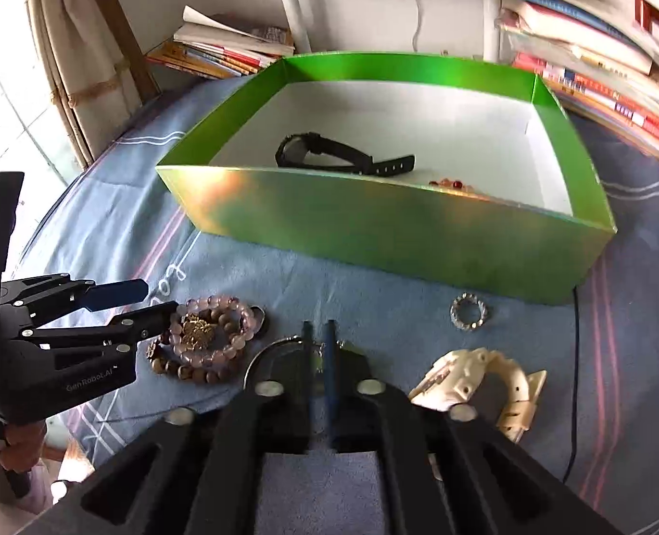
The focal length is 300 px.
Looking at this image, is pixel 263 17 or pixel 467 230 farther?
pixel 263 17

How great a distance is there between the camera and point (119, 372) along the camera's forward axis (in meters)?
0.103

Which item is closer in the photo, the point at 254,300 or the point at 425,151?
the point at 254,300

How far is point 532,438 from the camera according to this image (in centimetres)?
10.9

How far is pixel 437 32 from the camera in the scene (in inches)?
15.51

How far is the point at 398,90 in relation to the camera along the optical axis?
0.259 m

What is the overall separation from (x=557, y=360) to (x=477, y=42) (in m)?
0.547

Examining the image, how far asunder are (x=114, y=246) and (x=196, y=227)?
119 mm

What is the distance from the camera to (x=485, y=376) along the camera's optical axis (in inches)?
5.36

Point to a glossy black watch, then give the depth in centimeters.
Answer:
(324,156), 25.6 centimeters

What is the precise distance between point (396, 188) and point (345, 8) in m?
0.538

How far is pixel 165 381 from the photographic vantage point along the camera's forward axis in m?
0.163

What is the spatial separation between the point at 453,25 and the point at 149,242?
58.9 centimetres

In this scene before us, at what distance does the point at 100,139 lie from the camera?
0.401 metres

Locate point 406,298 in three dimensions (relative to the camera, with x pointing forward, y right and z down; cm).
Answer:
(17.2, 4.6, 1.9)

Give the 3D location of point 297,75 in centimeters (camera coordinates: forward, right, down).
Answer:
(28.1, -3.4, -21.5)

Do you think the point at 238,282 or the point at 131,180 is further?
the point at 131,180

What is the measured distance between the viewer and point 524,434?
0.112 m
